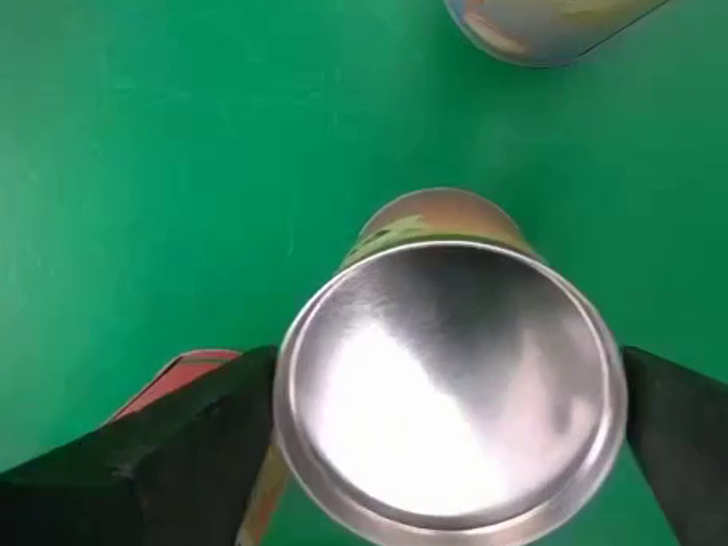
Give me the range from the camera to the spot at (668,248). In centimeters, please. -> 19 cm
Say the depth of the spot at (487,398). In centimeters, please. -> 10 cm
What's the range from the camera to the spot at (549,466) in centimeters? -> 10 cm
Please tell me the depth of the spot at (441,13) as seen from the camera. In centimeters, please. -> 17 cm
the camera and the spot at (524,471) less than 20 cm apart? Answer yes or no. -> Yes
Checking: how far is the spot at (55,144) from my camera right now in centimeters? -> 20 cm
